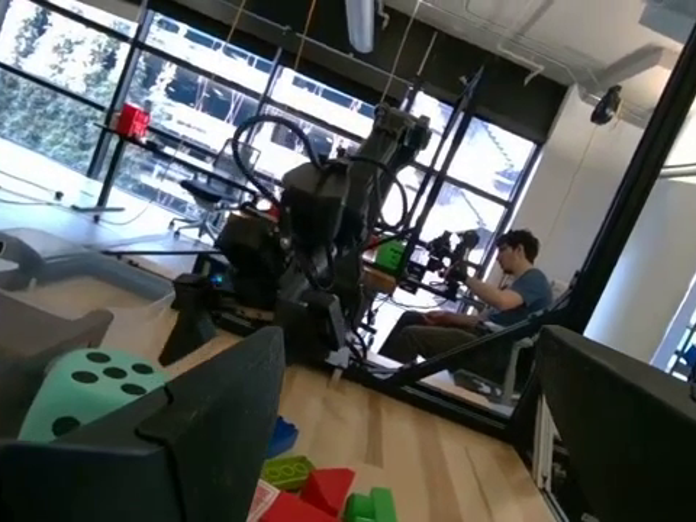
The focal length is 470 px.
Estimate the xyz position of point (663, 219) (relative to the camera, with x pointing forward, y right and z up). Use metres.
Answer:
(3.861, 2.715, 0.357)

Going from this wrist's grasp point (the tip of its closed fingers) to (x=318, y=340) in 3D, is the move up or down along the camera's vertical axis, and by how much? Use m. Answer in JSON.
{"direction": "down", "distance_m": 0.052}

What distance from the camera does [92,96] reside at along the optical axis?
4.392 metres

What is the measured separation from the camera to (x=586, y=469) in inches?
3.33

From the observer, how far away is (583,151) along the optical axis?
165.28 inches

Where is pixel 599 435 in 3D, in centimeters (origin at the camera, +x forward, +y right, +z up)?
(8.1, 4.5, -3.1)

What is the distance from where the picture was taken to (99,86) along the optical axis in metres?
4.386

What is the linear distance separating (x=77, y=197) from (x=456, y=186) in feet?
10.863

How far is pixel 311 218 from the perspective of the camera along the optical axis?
1.489 feet

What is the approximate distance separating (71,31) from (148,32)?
69.0 centimetres

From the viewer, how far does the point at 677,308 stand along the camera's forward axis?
11.867 ft

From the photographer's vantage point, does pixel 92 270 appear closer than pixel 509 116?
Yes

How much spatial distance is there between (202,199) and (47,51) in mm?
2000

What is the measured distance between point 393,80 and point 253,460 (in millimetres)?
4657

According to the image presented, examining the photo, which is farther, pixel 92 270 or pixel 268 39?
pixel 268 39

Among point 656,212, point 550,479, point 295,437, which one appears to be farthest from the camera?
point 656,212

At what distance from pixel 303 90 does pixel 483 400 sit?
13.255 ft

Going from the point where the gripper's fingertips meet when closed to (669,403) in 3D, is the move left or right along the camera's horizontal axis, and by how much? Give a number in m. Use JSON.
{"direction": "right", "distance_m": 0.030}

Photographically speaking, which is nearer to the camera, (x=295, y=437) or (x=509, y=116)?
(x=295, y=437)

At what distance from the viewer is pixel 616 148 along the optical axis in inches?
163.47

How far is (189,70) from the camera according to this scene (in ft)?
14.217

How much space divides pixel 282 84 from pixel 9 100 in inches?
97.72

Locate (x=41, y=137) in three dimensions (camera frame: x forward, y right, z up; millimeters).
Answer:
(4445, -2801, 1135)

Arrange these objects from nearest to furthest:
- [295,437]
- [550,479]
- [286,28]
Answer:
1. [295,437]
2. [550,479]
3. [286,28]

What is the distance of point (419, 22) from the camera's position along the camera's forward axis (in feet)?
14.392

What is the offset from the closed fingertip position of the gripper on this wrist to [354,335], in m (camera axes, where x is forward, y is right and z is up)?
(0.647, -0.005, -0.100)

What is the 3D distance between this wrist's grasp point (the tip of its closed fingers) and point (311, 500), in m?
0.336
